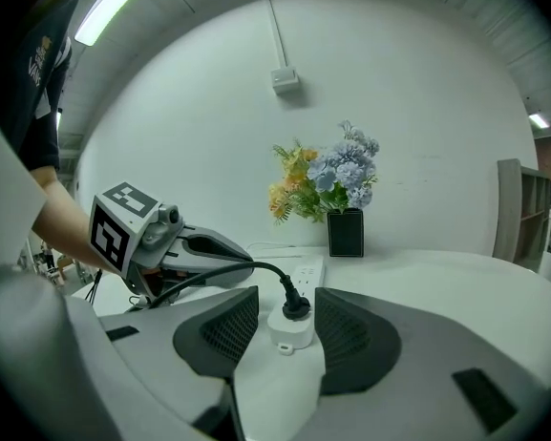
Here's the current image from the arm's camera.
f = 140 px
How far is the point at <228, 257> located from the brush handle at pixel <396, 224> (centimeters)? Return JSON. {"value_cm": null}
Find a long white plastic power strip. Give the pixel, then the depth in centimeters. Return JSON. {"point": [307, 278], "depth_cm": 24.3}
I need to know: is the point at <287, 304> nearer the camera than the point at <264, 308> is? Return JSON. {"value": true}
